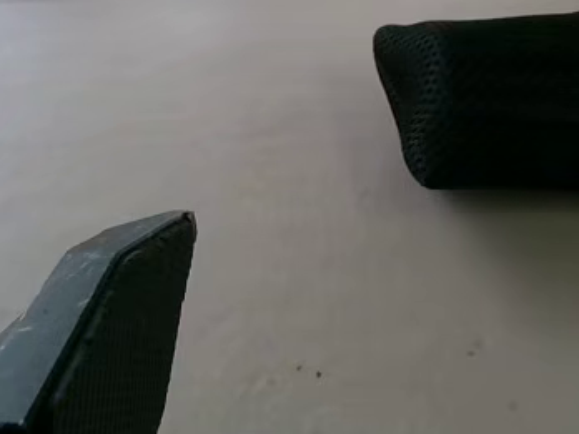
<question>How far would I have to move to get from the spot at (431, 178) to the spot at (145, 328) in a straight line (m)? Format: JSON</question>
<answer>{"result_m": 0.15}</answer>
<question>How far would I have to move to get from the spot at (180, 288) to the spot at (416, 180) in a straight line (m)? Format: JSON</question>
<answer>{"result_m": 0.14}</answer>
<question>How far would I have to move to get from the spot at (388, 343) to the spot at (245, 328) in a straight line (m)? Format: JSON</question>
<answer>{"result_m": 0.04}</answer>
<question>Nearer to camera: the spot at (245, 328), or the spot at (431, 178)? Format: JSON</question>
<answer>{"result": "spot at (245, 328)"}</answer>
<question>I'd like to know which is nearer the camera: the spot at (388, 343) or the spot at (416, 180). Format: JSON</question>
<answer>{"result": "spot at (388, 343)"}</answer>
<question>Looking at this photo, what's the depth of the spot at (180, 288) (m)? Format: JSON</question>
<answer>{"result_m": 0.10}</answer>
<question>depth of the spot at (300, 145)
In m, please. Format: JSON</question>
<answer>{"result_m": 0.24}</answer>
